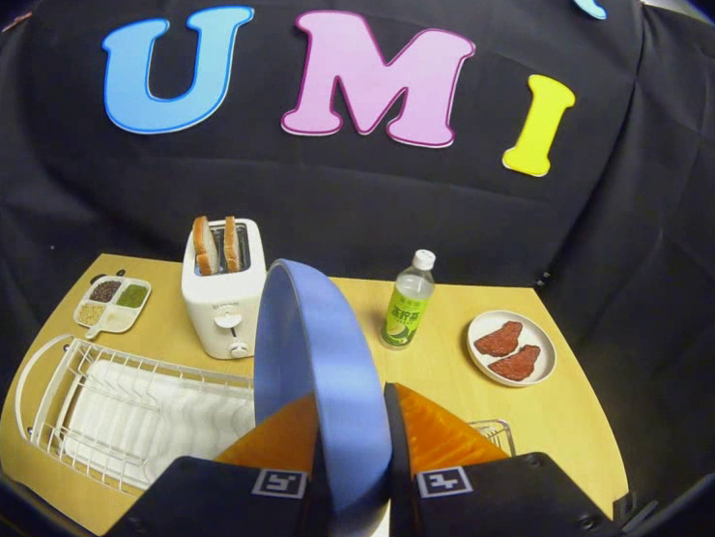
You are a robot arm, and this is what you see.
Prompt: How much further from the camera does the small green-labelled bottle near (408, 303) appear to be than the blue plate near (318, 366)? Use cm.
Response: 36.8 cm

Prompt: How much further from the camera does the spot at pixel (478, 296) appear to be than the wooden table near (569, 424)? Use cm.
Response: 28.2 cm

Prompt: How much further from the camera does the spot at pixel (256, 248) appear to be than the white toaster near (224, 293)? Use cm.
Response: 8.5 cm

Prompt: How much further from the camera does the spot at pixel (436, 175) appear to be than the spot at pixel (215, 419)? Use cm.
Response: 26.9 cm

